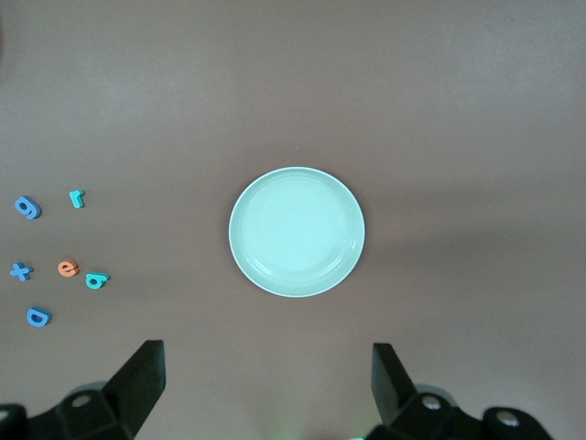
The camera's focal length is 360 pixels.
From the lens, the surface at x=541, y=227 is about 21.3 inches away.
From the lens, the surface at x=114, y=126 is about 19.7 inches away.
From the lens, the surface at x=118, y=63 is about 18.8 inches away.
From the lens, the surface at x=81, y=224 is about 21.1 inches away.
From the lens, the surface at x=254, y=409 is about 24.7 inches away.
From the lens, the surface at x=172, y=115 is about 19.5 inches away.
